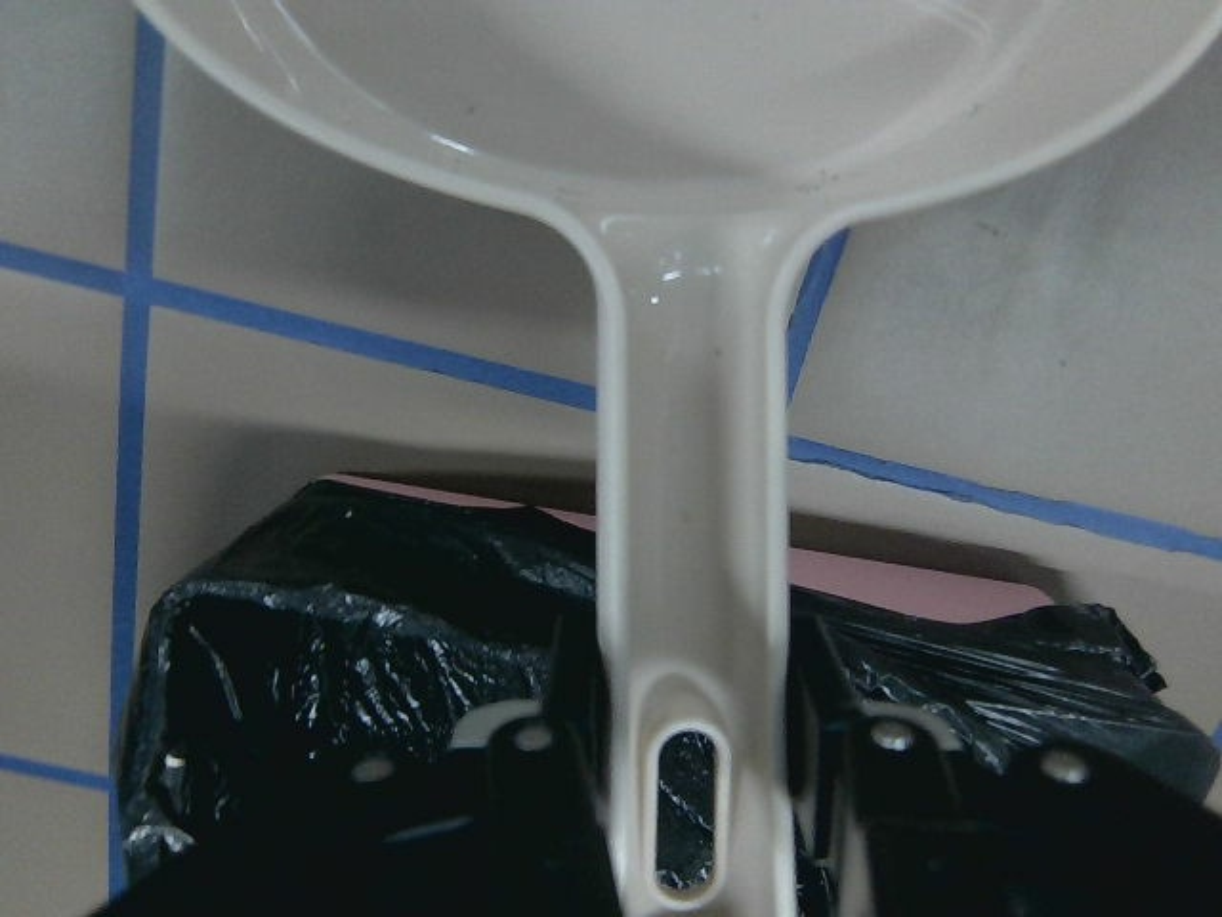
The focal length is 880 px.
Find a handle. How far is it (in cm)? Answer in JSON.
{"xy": [694, 295], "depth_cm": 14.1}
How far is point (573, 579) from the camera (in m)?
0.288
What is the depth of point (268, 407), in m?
0.331
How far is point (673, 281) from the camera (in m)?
0.142
